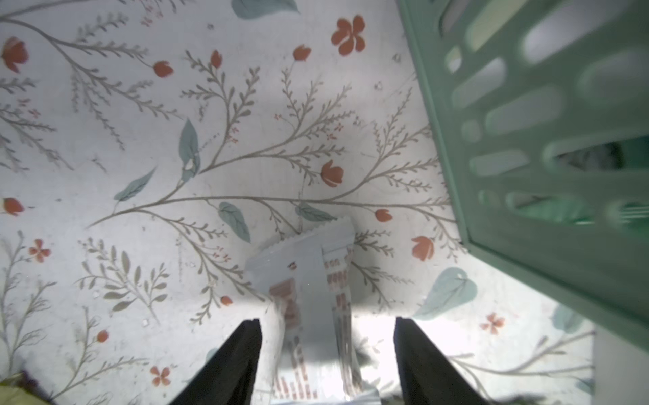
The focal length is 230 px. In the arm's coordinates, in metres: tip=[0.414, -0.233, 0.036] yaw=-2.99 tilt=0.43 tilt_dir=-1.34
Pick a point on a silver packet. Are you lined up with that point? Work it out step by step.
Silver packet: at (308, 280)
Going straight down, the gripper lands at: (324, 330)
Error right in the image ≈ -0.006 m
Error up in the image ≈ 0.021 m
Image right, in the arm's axes = (cos(yaw), sin(yaw)) = (cos(-2.99), sin(-2.99)) = (-0.989, -0.151)
Image up, in the arm's axes = (-sin(yaw), cos(yaw)) = (0.151, -0.989)
Move = error right × image right + error up × image up = -0.006 × (-0.989, -0.151) + 0.021 × (0.151, -0.989) = (0.009, -0.020) m
New position = tip + move = (0.414, -0.233) + (0.009, -0.020) = (0.423, -0.253) m
Length of the move = √(0.009² + (-0.020)²) = 0.022 m
Lined up (within 0.02 m)? 0.022 ≥ 0.02, so no
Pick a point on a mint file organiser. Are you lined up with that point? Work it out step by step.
Mint file organiser: at (526, 139)
Going straight down, the gripper lands at: (324, 330)
Error right in the image ≈ 0.056 m
Error up in the image ≈ 0.066 m
Image right, in the arm's axes = (cos(yaw), sin(yaw)) = (cos(-2.99), sin(-2.99)) = (-0.989, -0.151)
Image up, in the arm's axes = (-sin(yaw), cos(yaw)) = (0.151, -0.989)
Move = error right × image right + error up × image up = 0.056 × (-0.989, -0.151) + 0.066 × (0.151, -0.989) = (-0.045, -0.074) m
New position = tip + move = (0.414, -0.233) + (-0.045, -0.074) = (0.369, -0.307) m
Length of the move = √((-0.045)² + (-0.074)²) = 0.087 m
Lined up (within 0.02 m)? 0.087 ≥ 0.02, so no
